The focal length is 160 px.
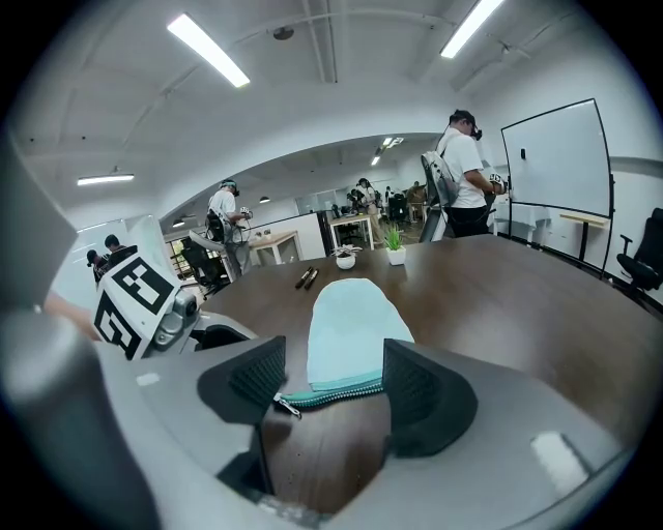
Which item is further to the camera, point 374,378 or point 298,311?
point 298,311

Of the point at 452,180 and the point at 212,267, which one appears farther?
the point at 212,267

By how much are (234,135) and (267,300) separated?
11.916ft

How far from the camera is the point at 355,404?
0.14 meters

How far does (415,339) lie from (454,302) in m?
0.12

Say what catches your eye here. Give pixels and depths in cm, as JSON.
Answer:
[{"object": "zipper", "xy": [334, 395], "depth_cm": 14.3}]

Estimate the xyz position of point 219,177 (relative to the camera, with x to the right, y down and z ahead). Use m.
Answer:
(-2.349, -1.730, 2.520)

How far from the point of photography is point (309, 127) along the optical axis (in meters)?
2.18

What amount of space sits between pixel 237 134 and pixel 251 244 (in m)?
2.38

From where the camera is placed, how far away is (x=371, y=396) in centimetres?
13.9

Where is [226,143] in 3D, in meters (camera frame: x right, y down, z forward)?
(-2.155, -2.376, 2.287)

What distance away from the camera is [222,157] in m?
2.39

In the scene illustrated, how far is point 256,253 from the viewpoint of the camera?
2939 mm

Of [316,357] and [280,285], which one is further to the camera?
[280,285]

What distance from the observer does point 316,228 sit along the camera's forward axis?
2720 mm

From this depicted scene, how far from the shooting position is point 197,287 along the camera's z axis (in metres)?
3.17

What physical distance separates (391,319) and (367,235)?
12.617 feet

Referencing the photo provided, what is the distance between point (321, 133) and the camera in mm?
2200
